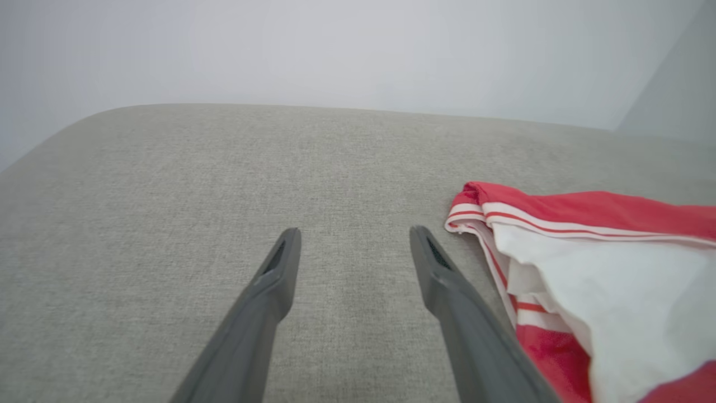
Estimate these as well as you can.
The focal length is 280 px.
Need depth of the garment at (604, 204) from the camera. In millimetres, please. Roughly 202 mm from the viewpoint.
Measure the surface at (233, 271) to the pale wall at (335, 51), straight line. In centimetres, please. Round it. 43 cm or so.
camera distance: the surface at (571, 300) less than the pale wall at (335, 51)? Yes
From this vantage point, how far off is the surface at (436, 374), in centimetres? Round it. 14 cm, roughly.
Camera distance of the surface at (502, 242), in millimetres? Somewhere near 176 mm.
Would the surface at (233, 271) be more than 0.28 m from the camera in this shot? No
